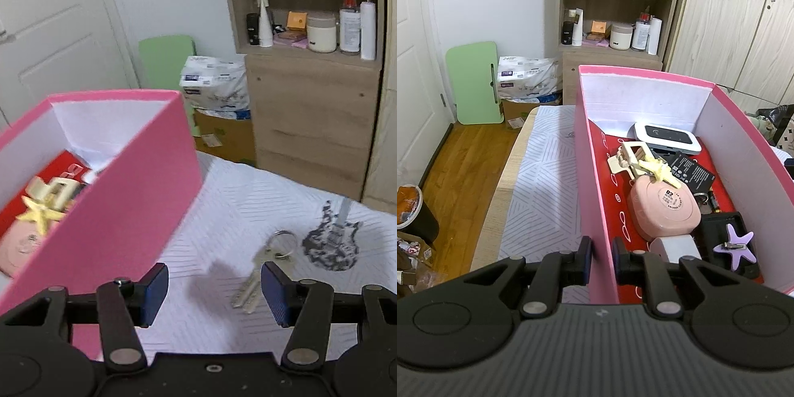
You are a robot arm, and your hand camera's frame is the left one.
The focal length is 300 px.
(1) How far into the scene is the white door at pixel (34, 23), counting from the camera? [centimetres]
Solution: ~103.6 centimetres
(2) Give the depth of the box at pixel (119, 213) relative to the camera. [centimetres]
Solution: ~20.1 centimetres
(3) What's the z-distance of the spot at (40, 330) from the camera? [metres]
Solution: ~0.062 metres
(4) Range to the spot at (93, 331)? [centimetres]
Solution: ~18.0 centimetres
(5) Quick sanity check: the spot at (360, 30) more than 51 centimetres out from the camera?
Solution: Yes
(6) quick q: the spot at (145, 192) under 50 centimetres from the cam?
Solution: Yes
